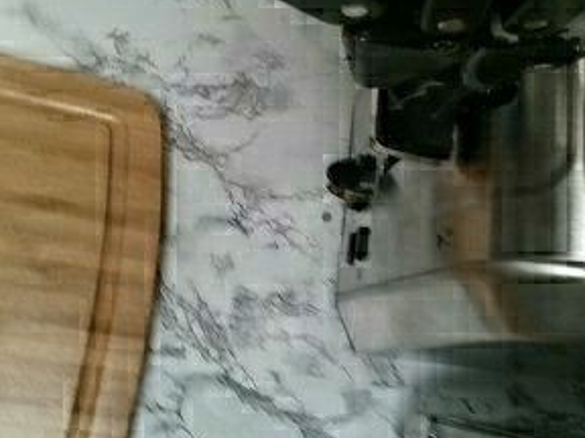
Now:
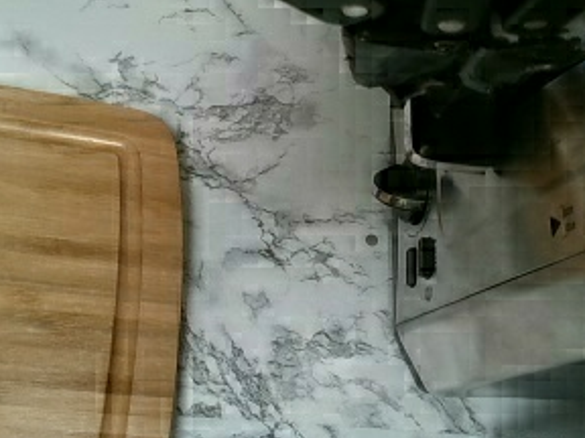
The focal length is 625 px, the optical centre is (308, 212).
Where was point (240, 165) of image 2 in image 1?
[217, 141]
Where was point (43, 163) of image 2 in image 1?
[44, 130]
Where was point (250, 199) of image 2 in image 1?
[223, 173]
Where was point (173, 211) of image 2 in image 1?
[154, 181]
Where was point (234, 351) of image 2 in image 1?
[199, 304]
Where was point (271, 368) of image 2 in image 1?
[230, 320]
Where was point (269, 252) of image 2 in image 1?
[236, 221]
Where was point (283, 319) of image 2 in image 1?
[244, 280]
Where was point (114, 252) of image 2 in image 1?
[102, 213]
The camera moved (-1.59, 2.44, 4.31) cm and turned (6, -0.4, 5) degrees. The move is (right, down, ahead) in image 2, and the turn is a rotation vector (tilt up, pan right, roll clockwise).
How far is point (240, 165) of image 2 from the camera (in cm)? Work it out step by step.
Match in image 1: (217, 141)
Lens distortion: small
With the camera's turn undone = (217, 141) rotated by (-6, 0.4, -5) degrees = (219, 215)
Disparity in y = 215 - 165 = 50 px
Pixels from centre = 215 - 212 = 3 px
Depth = (focal length * move down - pixels from centre * move ahead) / disparity = (625 * 2.44 - 3 * 4.31) / 50 = (1525 - 12.93) / 50 = 1512.07 / 50 = 30.2 cm
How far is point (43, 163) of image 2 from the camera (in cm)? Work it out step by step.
Match in image 1: (44, 130)
Lens distortion: small
With the camera's turn undone = (44, 130) rotated by (-6, 0.4, -5) degrees = (48, 219)
Disparity in y = 219 - 163 = 56 px
Pixels from centre = 219 - 212 = 7 px
Depth = (focal length * move down - pixels from centre * move ahead) / disparity = (625 * 2.44 - 7 * 4.31) / 56 = (1525 - 30.17) / 56 = 1494.83 / 56 = 26.7 cm
